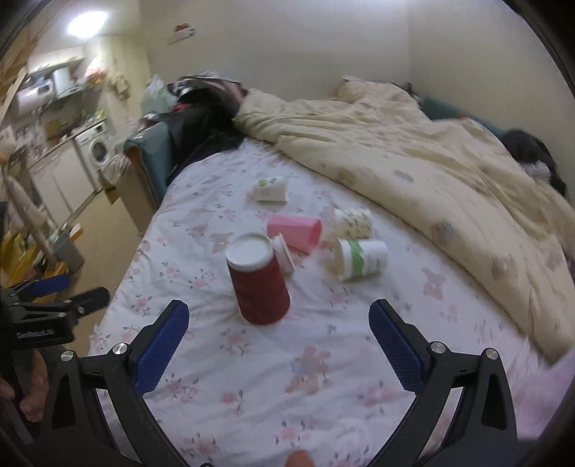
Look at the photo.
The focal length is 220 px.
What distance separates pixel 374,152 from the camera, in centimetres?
It's roughly 55.2cm from the lens.

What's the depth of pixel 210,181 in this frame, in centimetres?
The depth is 63.8cm.

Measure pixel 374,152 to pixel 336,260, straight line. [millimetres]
Estimated: 375mm.

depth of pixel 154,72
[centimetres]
I'd estimate 115.3cm.

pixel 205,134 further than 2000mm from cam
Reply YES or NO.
NO

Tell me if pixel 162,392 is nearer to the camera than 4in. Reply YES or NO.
NO

